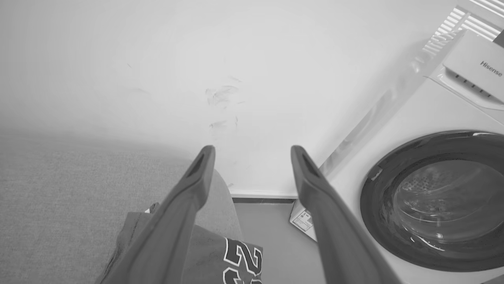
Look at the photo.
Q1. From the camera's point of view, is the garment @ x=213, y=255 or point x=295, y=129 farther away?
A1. Point x=295, y=129

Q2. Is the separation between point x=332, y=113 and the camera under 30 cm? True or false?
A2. False

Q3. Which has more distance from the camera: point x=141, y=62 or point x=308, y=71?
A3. Point x=308, y=71

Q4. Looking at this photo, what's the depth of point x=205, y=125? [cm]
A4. Approximately 53.3 cm

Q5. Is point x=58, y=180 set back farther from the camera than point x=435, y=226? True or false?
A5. False

